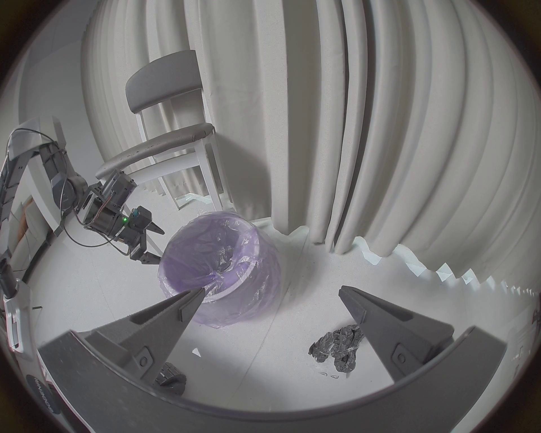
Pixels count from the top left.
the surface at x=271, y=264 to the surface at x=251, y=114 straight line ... 427 mm
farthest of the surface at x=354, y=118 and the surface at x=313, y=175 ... the surface at x=313, y=175
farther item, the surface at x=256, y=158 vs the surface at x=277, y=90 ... the surface at x=256, y=158
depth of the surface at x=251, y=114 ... 389 mm
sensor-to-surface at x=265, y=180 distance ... 552 mm
